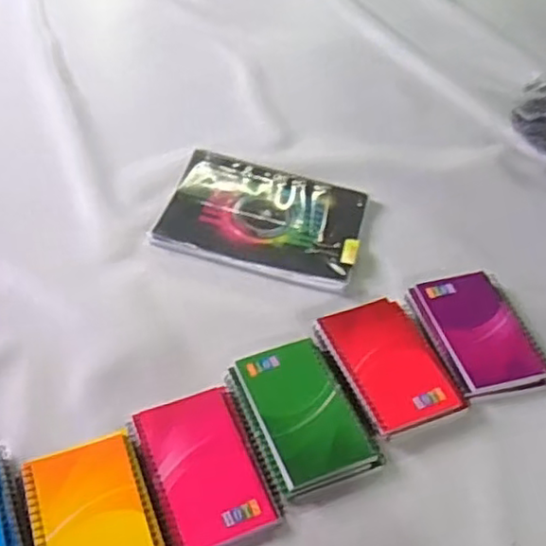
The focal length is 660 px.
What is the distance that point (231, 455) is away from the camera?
0.54 meters

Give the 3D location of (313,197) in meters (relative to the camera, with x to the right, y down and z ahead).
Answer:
(0.046, -0.085, 0.741)

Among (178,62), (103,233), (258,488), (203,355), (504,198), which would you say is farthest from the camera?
(178,62)

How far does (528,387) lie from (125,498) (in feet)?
1.22

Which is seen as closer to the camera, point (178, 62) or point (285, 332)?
point (285, 332)

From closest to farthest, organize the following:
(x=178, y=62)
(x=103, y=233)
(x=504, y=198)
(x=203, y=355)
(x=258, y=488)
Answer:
(x=258, y=488) < (x=203, y=355) < (x=103, y=233) < (x=504, y=198) < (x=178, y=62)

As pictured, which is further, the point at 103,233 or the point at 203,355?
the point at 103,233

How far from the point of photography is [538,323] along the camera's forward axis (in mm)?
674

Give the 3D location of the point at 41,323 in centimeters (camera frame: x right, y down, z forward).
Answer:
(-22.5, 4.9, 62.8)

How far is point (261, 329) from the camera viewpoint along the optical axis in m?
0.65

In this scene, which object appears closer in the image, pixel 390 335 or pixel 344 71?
pixel 390 335

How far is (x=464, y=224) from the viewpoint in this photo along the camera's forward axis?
76.2cm

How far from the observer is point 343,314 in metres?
0.63

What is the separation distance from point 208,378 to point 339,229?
0.24m

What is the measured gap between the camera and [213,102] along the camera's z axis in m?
0.87

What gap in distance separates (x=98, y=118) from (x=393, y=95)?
1.299 feet

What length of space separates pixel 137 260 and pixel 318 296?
0.19 m

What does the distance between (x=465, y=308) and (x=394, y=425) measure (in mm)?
156

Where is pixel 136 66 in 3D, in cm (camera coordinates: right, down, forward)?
(-18.9, -28.7, 90.6)

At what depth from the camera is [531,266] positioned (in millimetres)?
731

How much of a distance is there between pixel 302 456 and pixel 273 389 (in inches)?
2.65

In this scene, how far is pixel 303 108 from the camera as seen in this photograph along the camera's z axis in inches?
34.21

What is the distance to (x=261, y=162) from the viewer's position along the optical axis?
79.3 centimetres
